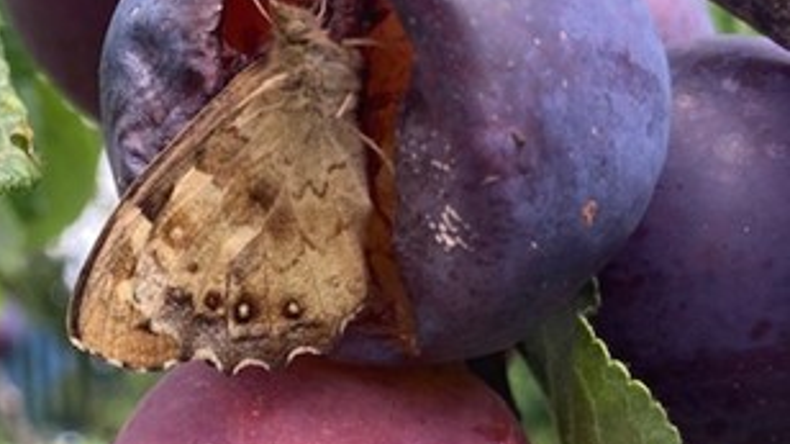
Euclidean distance the plum at (439, 52) to the butterfly at (242, 222) = 2.0 cm
closest to lens, the spot at pixel (278, 309) or the spot at pixel (52, 14) = the spot at pixel (278, 309)
d(the spot at pixel (278, 309), the spot at pixel (393, 78)) = 2.0 cm
depth at the plum at (439, 52) = 18.8 cm
the spot at pixel (285, 88) camera depth = 19.4 cm
